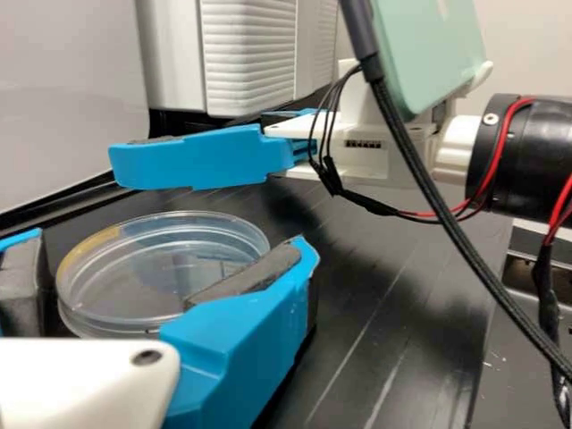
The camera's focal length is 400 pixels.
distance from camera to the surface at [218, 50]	48 cm
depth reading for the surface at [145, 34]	49 cm
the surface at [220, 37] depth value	47 cm
